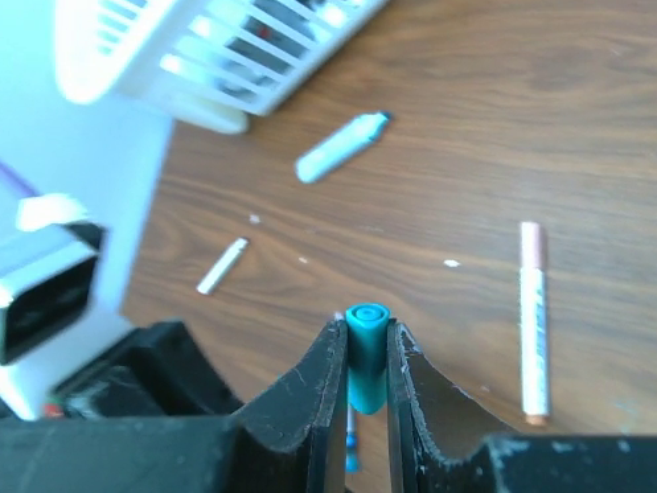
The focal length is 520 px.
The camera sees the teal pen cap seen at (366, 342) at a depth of 13.7 cm.
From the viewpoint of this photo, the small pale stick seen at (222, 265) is 53.5 cm away.
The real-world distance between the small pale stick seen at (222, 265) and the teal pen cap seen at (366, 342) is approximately 41.4 cm.
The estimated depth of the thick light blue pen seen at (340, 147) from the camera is 44.1 cm.
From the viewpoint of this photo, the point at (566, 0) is 34.1 cm away.
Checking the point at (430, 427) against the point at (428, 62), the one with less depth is the point at (430, 427).
